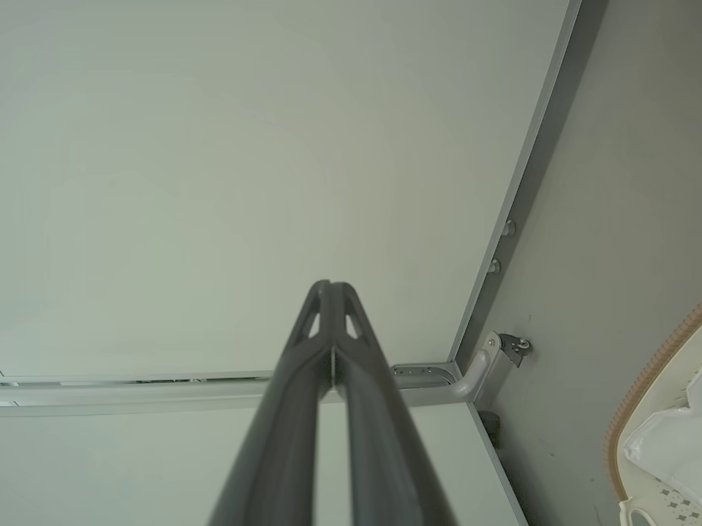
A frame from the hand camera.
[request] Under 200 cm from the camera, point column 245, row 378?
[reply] yes
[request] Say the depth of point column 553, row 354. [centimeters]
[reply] approx. 66.4 cm
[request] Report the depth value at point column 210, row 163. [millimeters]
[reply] approx. 554 mm
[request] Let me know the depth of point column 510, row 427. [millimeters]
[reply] approx. 785 mm
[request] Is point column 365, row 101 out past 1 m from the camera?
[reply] no
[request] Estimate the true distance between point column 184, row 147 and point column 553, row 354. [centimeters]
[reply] approx. 71.9 cm
